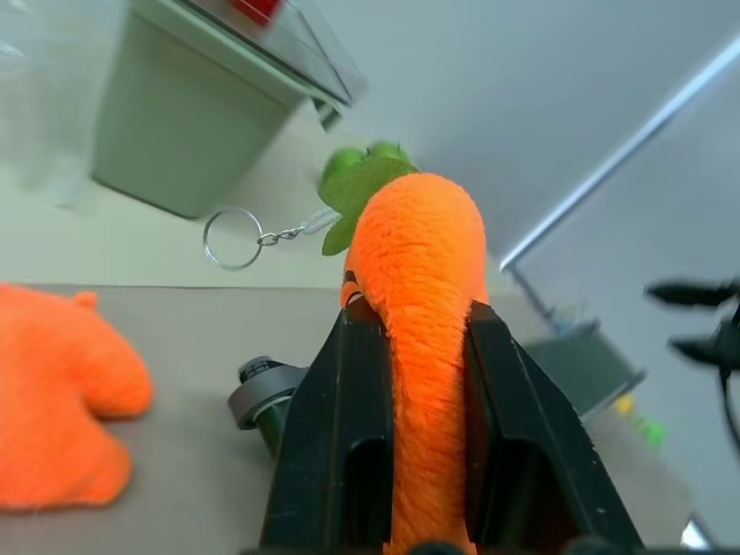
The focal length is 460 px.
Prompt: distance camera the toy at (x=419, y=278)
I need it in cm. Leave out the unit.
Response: 7.8

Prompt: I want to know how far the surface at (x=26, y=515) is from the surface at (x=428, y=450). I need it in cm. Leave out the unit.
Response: 19.0

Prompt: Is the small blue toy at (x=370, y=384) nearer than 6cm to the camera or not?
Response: Not in view

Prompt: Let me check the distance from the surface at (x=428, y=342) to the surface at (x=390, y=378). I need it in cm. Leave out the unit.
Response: 0.9

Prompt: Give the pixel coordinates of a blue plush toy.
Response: Blue plush toy not visible

